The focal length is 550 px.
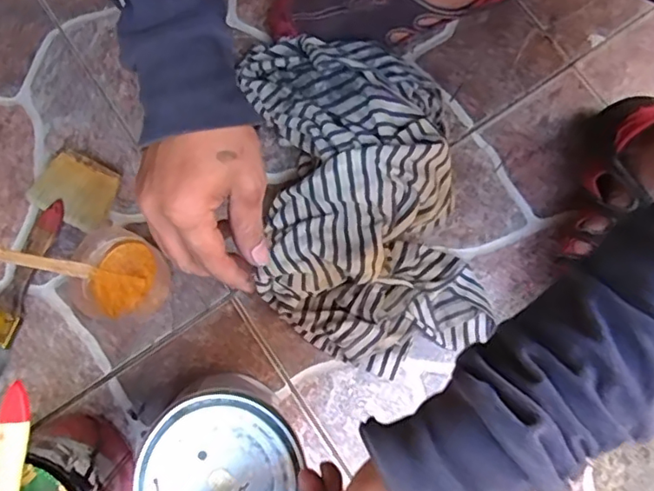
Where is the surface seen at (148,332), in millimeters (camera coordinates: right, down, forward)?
(-156, 76, 473)

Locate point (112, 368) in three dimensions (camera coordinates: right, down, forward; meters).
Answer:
(-0.184, 0.105, 0.462)

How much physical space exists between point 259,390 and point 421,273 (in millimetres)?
174

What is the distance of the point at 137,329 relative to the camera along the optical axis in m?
0.473

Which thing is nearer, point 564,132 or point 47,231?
point 47,231

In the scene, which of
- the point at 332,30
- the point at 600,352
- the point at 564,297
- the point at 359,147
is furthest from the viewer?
the point at 332,30

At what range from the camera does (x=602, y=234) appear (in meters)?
0.474

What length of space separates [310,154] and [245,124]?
187 mm

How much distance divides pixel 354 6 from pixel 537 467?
411mm

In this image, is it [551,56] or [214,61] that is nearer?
[214,61]

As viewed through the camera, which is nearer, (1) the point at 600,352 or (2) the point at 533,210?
(1) the point at 600,352

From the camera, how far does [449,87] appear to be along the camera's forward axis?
1.795 ft

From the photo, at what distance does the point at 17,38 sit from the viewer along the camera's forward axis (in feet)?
1.638

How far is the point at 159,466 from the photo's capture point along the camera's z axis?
339 millimetres

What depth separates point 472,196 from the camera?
0.531m

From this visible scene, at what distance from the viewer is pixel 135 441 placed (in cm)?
46.2

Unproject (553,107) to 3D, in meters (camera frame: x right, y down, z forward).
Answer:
(0.218, -0.136, 0.559)

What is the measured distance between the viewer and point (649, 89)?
0.578 m

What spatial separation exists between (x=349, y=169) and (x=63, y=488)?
295 mm

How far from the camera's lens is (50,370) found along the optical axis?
45.9 cm

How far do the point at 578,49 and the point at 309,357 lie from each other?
0.405m

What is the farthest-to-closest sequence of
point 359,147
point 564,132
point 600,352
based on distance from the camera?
point 564,132, point 359,147, point 600,352

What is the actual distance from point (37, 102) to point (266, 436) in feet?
1.223
